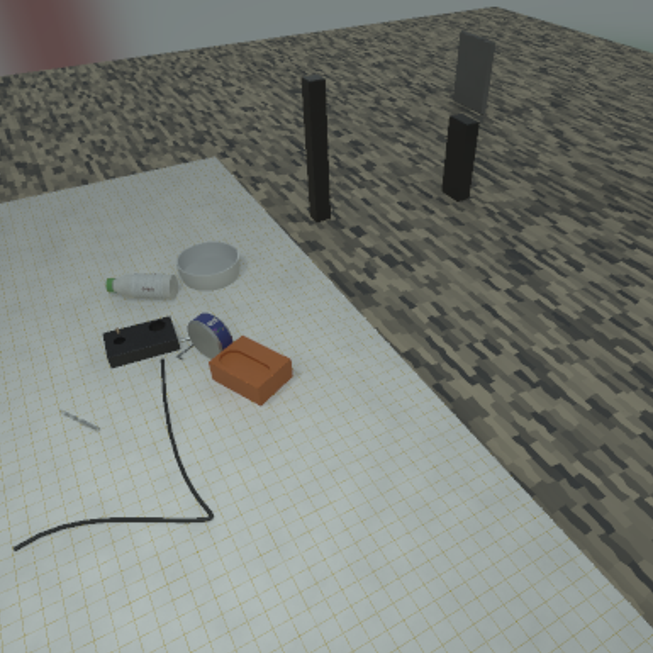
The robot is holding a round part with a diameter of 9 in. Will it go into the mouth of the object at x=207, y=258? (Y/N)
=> N
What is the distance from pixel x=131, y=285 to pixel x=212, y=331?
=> 11 in
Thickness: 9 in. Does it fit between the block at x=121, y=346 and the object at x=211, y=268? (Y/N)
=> N
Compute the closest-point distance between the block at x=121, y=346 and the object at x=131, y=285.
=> 3 in
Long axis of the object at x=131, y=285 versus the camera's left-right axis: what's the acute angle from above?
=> 5°
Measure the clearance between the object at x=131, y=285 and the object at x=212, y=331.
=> 6 in
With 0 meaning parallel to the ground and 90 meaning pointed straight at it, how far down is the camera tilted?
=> 40°
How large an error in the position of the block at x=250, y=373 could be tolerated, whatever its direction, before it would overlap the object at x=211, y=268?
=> 8 in
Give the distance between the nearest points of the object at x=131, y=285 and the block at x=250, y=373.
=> 9 in
